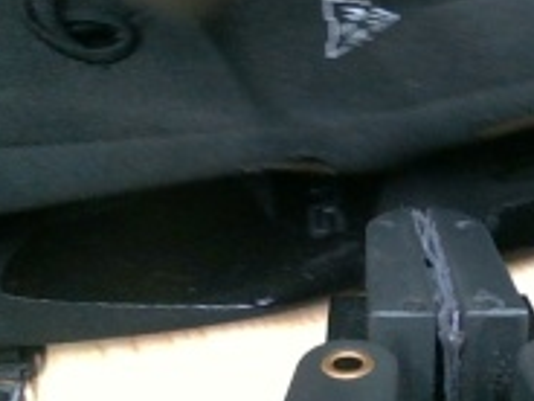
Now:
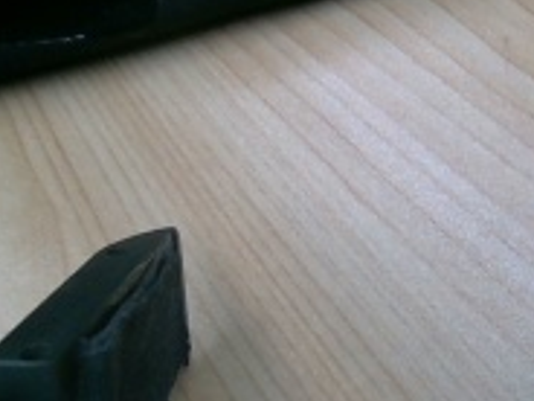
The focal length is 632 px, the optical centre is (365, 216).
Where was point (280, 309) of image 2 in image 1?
out of view
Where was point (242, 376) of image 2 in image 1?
out of view
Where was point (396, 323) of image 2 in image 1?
out of view
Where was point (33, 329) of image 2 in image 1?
on the gripper
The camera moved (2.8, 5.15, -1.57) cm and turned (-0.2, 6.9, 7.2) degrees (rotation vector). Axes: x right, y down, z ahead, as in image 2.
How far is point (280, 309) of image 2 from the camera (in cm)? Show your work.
Match in image 1: out of view, so can't triangulate
Estimated depth ≈ 10.8 cm
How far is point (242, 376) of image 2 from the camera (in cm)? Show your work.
Match in image 1: out of view, so can't triangulate
Estimated depth ≈ 10.3 cm
